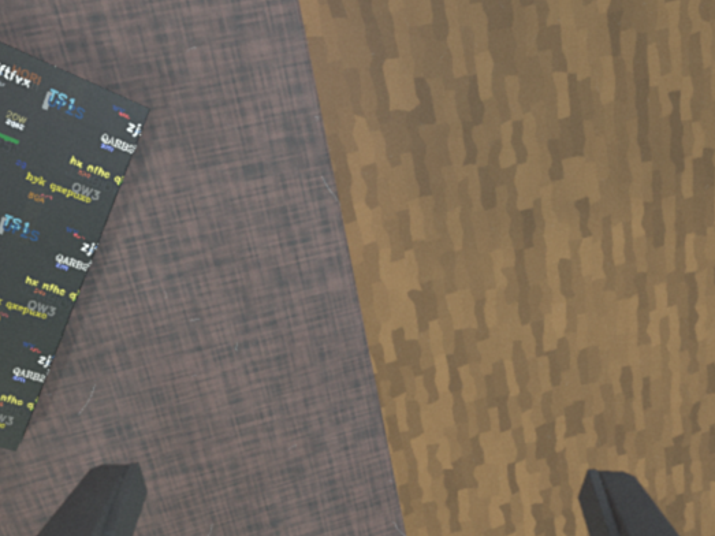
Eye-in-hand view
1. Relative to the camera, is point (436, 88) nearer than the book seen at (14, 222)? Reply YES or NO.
NO
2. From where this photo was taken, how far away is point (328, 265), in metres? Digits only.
0.370
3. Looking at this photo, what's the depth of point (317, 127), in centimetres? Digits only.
35.0
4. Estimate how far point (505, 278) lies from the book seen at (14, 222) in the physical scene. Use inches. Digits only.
35.3
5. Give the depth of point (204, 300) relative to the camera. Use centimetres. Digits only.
35.9
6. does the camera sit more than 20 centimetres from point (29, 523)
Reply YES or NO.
YES
